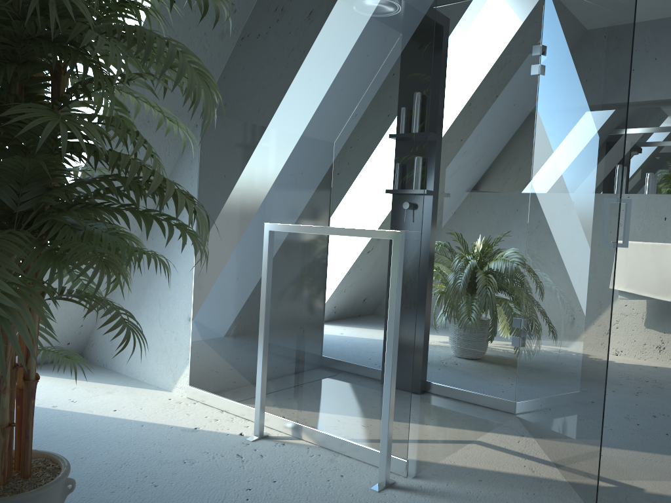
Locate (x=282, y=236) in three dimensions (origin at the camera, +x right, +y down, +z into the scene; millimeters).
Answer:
(-221, -64, 2405)

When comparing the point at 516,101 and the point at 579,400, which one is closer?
the point at 579,400

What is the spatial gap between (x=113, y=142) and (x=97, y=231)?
1.44m

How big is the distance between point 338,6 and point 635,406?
2514 mm

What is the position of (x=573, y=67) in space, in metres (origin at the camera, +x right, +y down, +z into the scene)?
(0.93, -0.72, 2.27)

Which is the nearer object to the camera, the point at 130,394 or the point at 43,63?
the point at 43,63

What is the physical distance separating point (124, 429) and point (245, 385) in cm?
51

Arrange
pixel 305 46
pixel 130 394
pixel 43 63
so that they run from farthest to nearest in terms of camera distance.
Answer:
pixel 130 394
pixel 305 46
pixel 43 63

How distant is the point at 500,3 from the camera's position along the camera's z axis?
113 inches

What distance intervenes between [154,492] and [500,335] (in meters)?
1.77

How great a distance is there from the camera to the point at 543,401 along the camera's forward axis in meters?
2.40

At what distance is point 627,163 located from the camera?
14.7 ft

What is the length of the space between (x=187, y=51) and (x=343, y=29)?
121 centimetres

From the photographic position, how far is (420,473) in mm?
2079

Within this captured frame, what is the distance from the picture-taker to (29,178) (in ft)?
3.95

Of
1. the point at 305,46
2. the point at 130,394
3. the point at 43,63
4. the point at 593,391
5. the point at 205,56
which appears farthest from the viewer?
the point at 130,394

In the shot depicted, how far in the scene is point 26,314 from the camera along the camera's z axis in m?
0.95

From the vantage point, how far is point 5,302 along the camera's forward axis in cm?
89

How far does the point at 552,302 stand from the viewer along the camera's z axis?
2.35 m

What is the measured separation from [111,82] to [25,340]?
0.58 metres

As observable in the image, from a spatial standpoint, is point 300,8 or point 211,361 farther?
point 211,361

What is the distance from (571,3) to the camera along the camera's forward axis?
2341mm

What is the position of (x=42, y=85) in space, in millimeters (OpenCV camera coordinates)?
(-651, -369, 1290)
